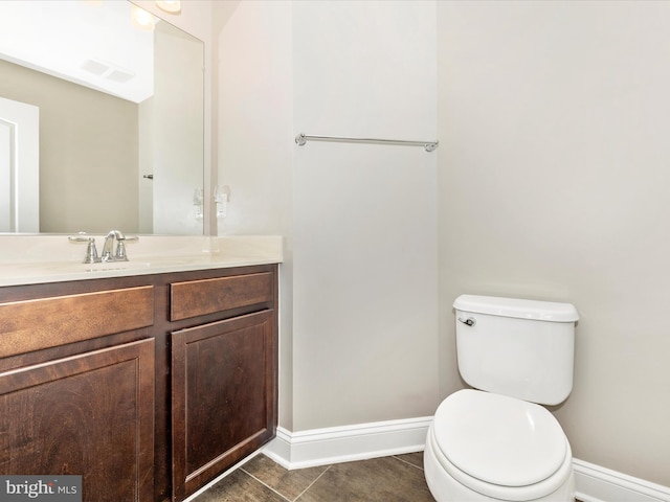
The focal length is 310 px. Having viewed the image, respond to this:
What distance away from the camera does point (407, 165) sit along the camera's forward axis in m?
1.48

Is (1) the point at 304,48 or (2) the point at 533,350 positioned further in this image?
(1) the point at 304,48

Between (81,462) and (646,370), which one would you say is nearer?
(81,462)

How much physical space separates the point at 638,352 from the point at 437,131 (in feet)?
3.94

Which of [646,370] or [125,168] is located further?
[125,168]

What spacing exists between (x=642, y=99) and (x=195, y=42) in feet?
6.86

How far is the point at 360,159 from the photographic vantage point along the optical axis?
1422mm

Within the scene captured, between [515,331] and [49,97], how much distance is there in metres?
2.08

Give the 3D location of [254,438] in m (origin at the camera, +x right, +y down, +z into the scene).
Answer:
(-0.34, 0.79, 1.30)

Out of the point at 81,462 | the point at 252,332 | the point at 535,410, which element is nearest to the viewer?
the point at 81,462

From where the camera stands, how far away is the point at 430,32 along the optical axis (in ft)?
4.99

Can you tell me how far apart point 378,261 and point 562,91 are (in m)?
1.01

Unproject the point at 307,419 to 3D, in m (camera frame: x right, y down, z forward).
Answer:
(-0.12, 0.75, 1.38)

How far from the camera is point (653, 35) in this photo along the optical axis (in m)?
1.07

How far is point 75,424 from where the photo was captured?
0.84 metres

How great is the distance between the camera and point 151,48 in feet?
5.15

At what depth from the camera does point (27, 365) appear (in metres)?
0.76

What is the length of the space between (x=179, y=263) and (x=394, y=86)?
123cm

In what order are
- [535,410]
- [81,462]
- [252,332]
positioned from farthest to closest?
[252,332] → [535,410] → [81,462]

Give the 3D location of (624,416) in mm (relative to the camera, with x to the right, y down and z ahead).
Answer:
(1058, 607, 1131)

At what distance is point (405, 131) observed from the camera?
1479mm

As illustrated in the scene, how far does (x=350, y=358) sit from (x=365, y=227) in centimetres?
61

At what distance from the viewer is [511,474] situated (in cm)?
77
